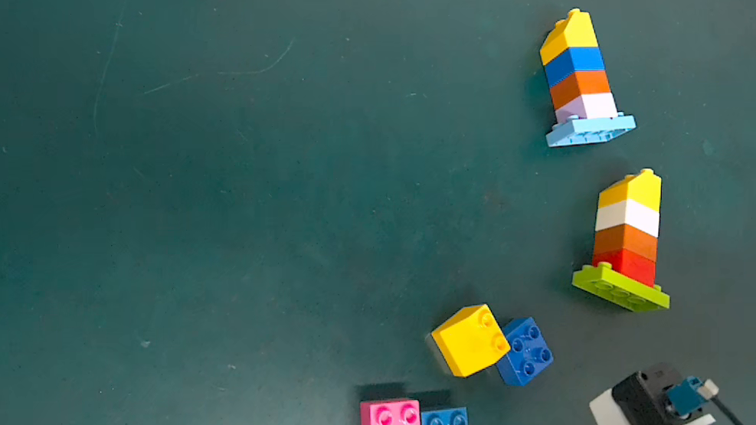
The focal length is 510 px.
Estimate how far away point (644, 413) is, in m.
0.281
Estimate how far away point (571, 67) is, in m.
0.398
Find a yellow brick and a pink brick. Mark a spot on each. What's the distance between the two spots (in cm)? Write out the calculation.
Yellow brick: pixel (470, 340), depth ≈ 32.1 cm
Pink brick: pixel (388, 420), depth ≈ 30.1 cm
Offset in the image plane ≈ 6.5 cm
Depth offset = 32.1 - 30.1 = 2.0 cm
Straight-line distance = √(offset in the image plane² + depth offset²) = √(6.5² + 2.0²) = 6.8 cm
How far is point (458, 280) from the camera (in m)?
0.353
